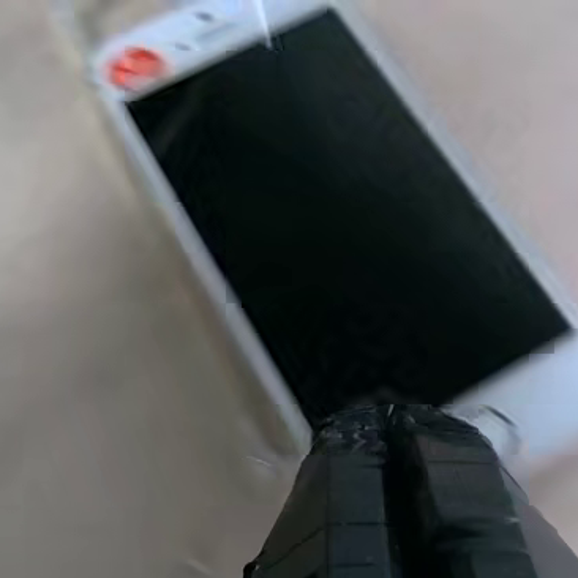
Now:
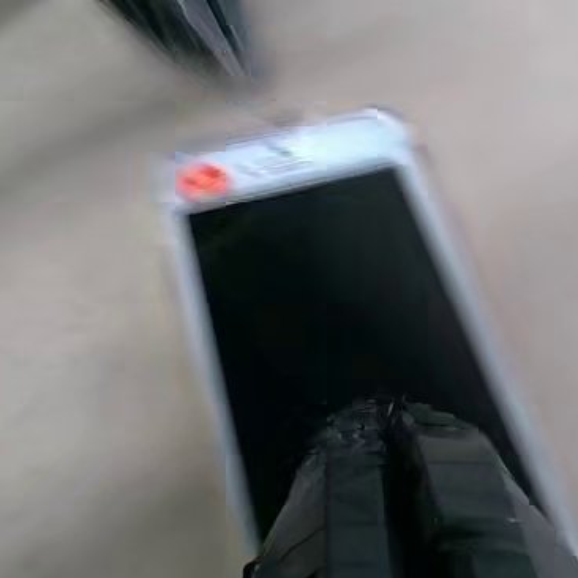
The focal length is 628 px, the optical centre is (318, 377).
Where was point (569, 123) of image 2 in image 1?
out of view
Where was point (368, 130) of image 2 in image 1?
out of view
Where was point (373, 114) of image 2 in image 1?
out of view
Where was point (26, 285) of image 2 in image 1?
out of view
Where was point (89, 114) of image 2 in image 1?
out of view
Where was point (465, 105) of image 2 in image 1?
out of view
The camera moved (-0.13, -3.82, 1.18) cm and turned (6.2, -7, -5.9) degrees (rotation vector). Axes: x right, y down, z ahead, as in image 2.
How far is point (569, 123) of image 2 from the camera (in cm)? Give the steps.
Match in image 1: out of view, so can't triangulate
Estimated depth ≈ 15.0 cm
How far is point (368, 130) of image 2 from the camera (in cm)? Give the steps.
Match in image 1: out of view, so can't triangulate
Estimated depth ≈ 14.8 cm
